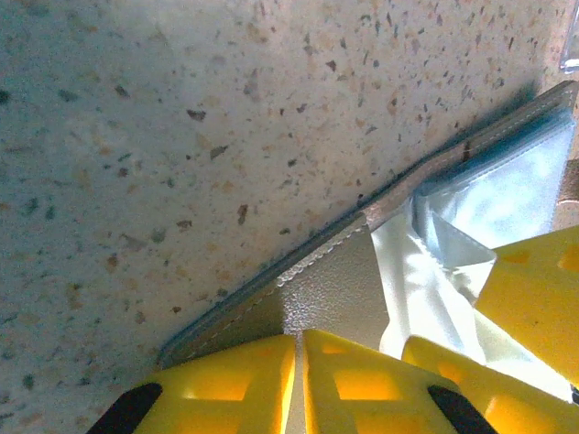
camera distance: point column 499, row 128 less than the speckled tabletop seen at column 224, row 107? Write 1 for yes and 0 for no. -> 0
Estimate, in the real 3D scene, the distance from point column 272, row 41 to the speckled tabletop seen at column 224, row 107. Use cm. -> 1.5 cm
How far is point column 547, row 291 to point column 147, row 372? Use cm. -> 9.5 cm
